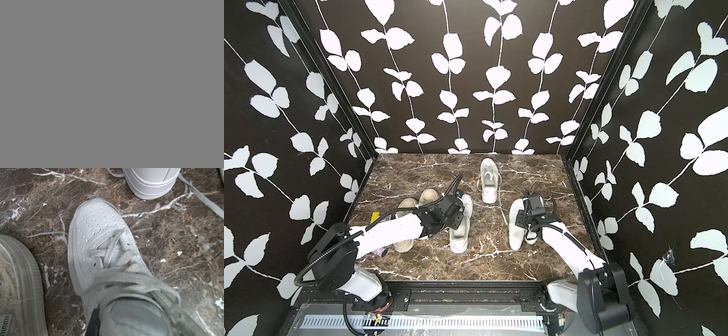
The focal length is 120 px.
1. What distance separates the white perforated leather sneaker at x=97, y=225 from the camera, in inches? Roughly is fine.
6 inches
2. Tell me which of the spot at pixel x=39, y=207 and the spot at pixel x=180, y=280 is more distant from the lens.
the spot at pixel x=39, y=207
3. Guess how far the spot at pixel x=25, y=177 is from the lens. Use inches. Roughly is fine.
9 inches
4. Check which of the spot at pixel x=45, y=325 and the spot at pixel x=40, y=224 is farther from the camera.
the spot at pixel x=40, y=224
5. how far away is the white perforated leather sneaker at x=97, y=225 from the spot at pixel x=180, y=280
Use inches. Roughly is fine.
6 inches
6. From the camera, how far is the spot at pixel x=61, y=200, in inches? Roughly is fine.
9 inches
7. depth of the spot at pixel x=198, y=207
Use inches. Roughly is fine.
8 inches
